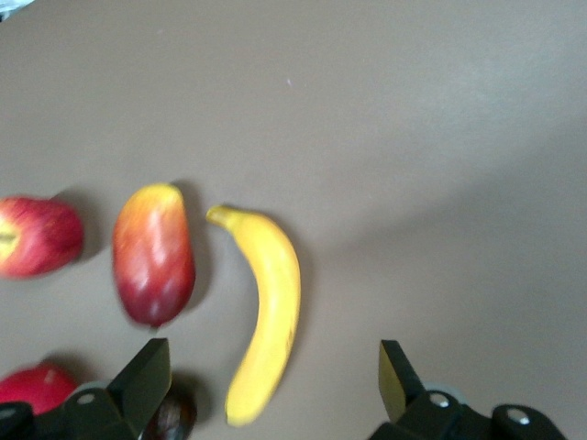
Note to self: check how much farther the surface at (98, 167) is from the camera than the banana near (271, 306). [cm]
Approximately 4.7 cm.
How far away does the small dark round fruit near (170, 416) sit from the point where this was shot (cm)?
Approximately 29.1 cm.
Tell me the distance between the camera and the surface at (554, 135). [cm]
Approximately 29.5 cm.
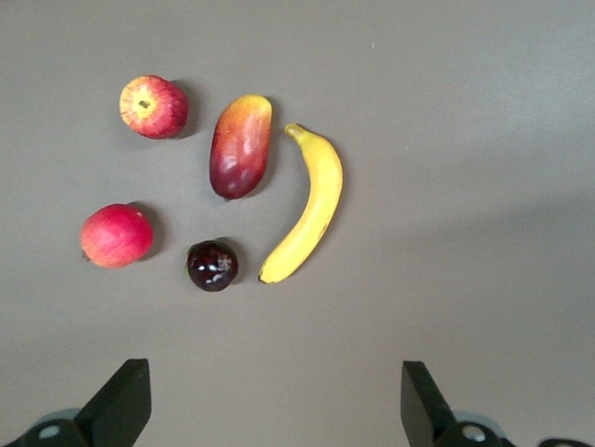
How far away does the apple near (152, 106) sit from the point where this was shot (cm)?
Approximately 46.8 cm.
Tell me the distance between the camera and the banana near (309, 208). [cm]
Approximately 48.7 cm.
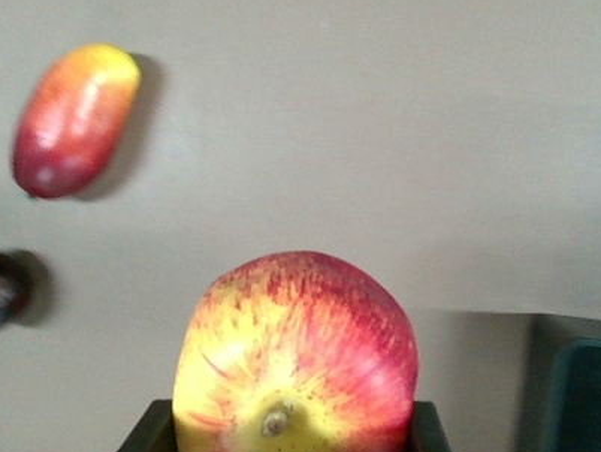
How far away does the small red apple near (292, 386) sit from the point where this was shot (cm)?
Approximately 13.5 cm.
Tell me the distance between the camera and the surface at (281, 430). [cm]
Approximately 13.4 cm.
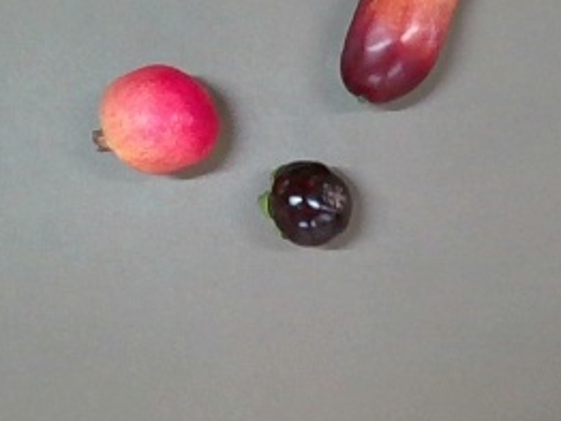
How far away does the surface at (410, 281) sit from the point where this was shot (cm)?
Approximately 62.2 cm.
Tell me the distance between the camera and the surface at (279, 400). [cm]
Approximately 64.3 cm.
